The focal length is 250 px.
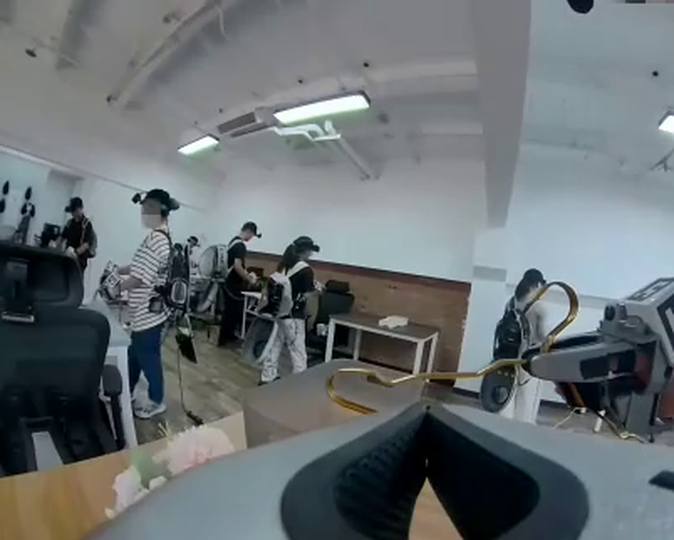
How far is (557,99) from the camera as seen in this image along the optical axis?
62.78 inches

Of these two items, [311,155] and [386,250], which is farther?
[311,155]

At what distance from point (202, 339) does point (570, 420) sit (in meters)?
4.919

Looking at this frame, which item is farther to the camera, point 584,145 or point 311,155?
point 311,155

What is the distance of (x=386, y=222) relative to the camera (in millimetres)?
3597

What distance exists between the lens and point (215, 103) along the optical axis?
360.4cm

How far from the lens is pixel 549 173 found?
234.3 centimetres

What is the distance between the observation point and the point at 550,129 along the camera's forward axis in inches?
77.70

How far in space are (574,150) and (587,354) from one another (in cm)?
342.3

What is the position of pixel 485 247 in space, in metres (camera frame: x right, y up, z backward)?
(1.713, 0.290, -2.612)

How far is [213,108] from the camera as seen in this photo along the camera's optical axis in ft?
12.258

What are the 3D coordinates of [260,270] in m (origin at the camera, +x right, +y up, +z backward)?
(-1.395, -0.010, -4.790)

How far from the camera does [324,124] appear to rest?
9.039 ft

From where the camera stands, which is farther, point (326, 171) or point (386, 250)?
point (326, 171)

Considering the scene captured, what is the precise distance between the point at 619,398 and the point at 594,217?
3435mm

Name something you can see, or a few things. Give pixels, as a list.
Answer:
- hanger (431, 376)

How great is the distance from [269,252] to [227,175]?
244.5 cm

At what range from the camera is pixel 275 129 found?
299.6cm
